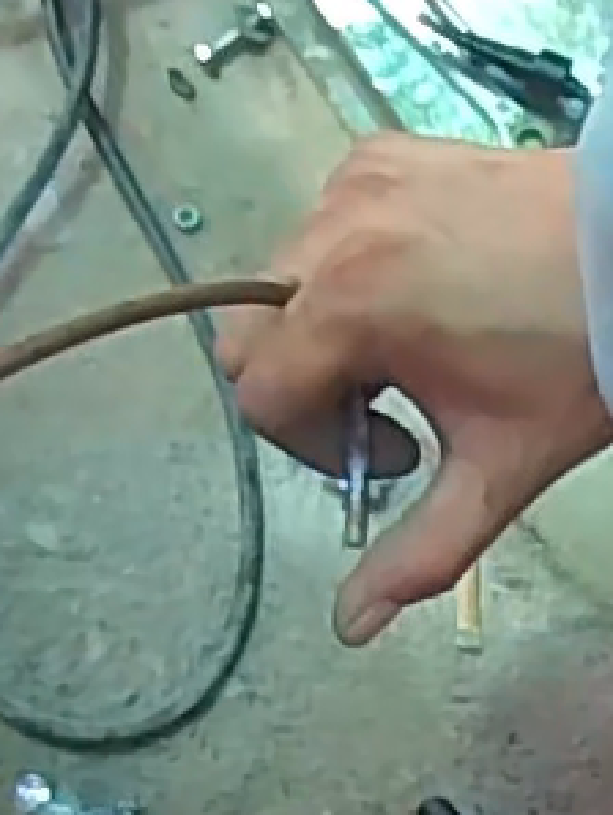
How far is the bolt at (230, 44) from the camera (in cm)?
66.4
